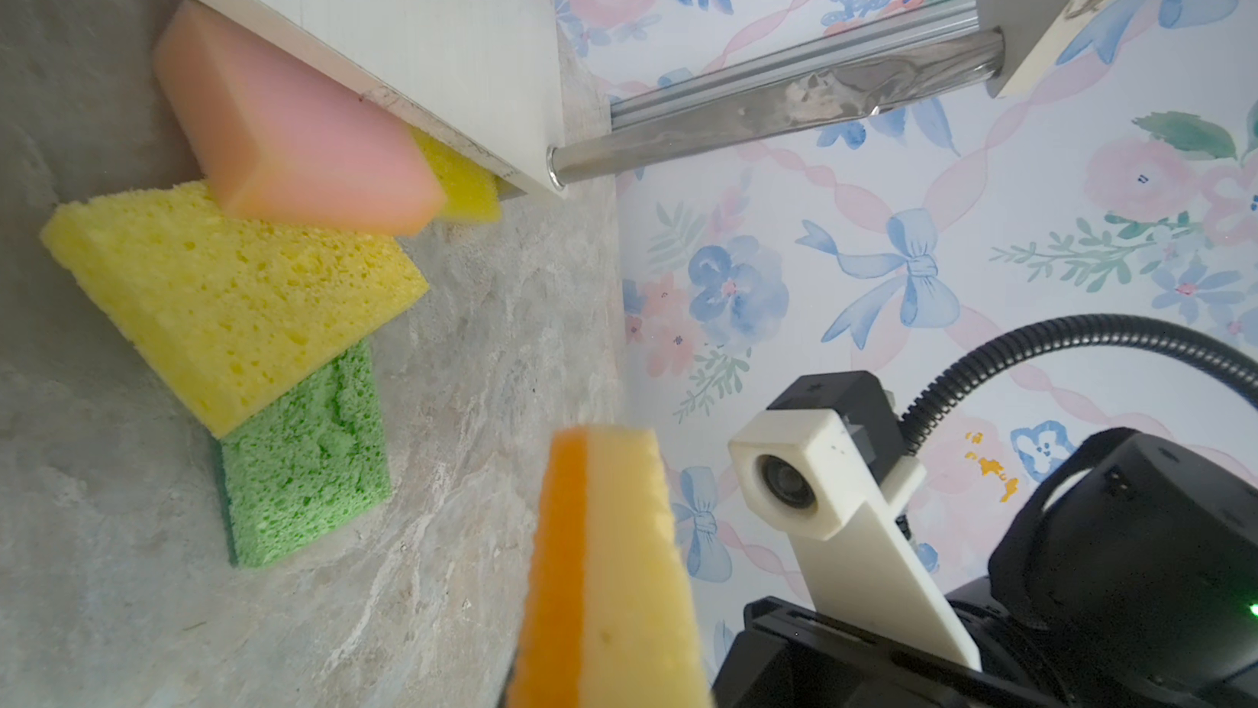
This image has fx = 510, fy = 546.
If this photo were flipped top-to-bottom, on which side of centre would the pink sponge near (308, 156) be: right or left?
Left
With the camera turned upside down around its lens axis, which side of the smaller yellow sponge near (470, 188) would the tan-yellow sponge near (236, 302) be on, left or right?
Right
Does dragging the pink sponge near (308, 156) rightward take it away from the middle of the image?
No
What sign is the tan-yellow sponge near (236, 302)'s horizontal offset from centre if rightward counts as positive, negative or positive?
Negative
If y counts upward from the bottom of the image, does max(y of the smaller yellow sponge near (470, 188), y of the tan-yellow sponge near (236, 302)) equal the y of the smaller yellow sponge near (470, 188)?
Yes
